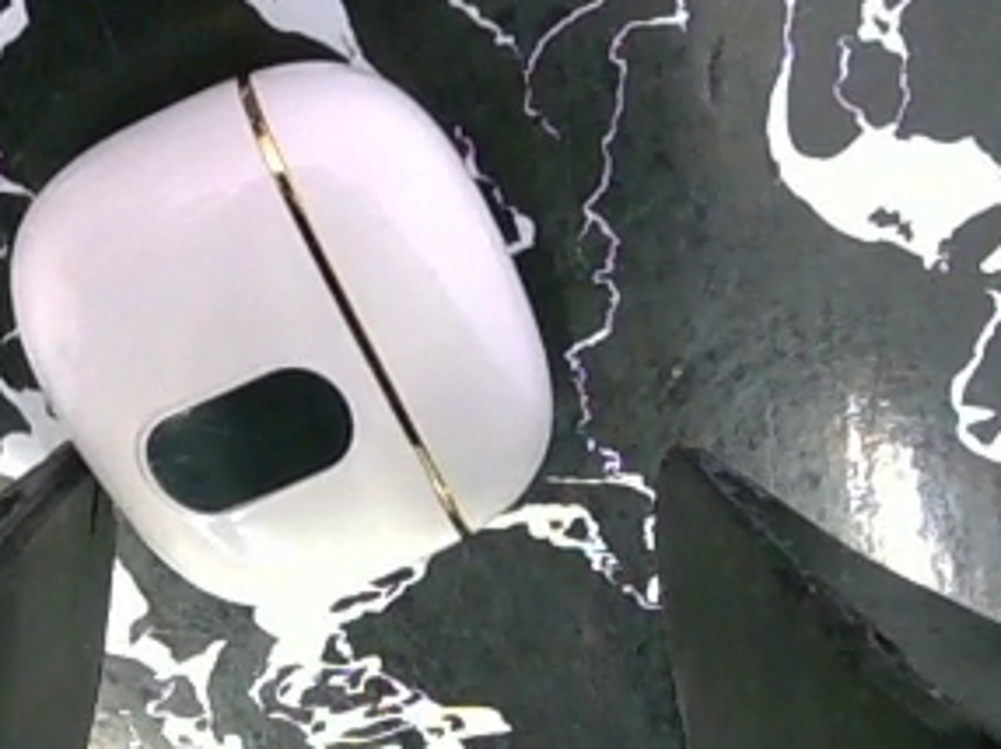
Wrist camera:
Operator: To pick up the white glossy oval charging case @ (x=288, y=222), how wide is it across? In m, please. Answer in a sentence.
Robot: From the image, the width of the white glossy oval charging case @ (x=288, y=222) is estimated at 0.046 m.
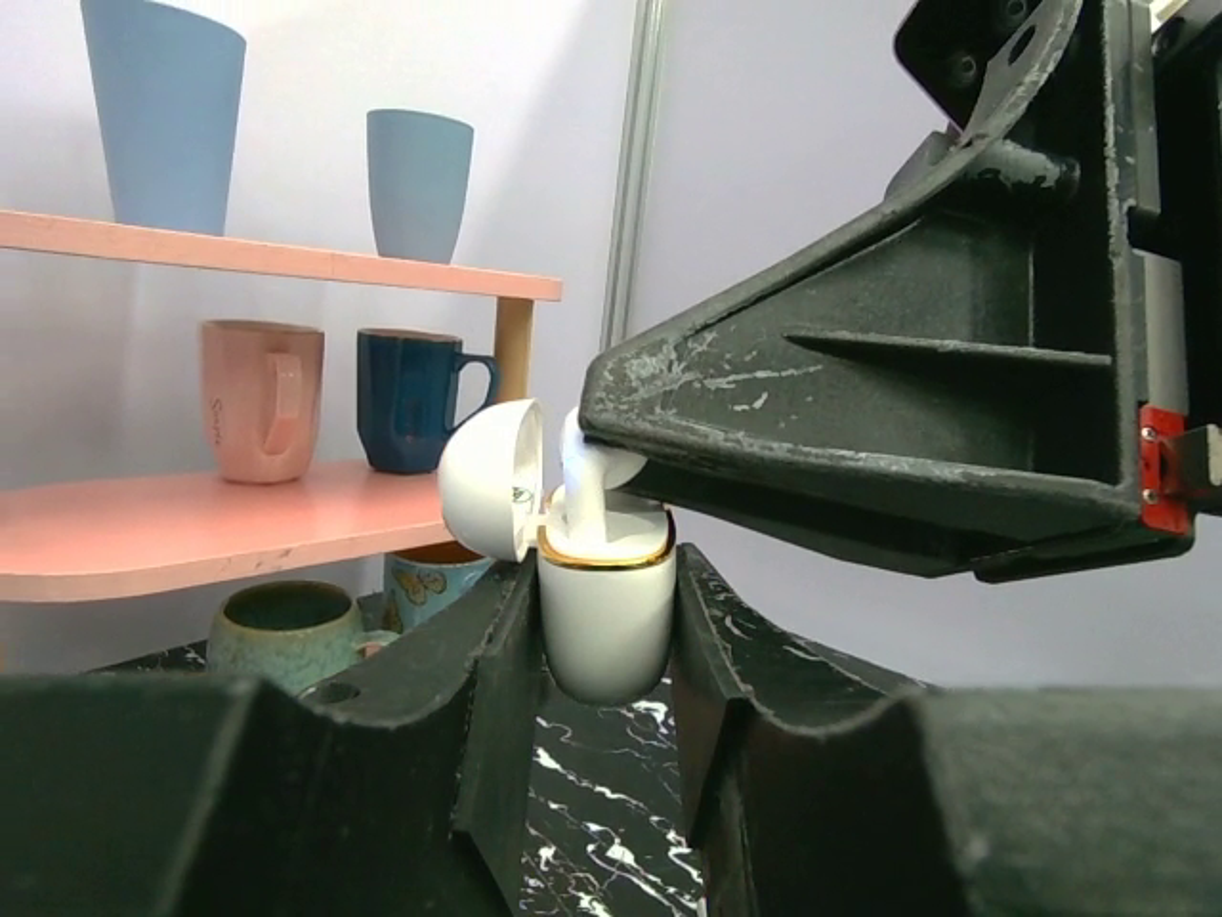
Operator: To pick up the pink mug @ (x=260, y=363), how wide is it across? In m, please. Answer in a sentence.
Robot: From the image, the width of the pink mug @ (x=260, y=363) is estimated at 0.076 m.
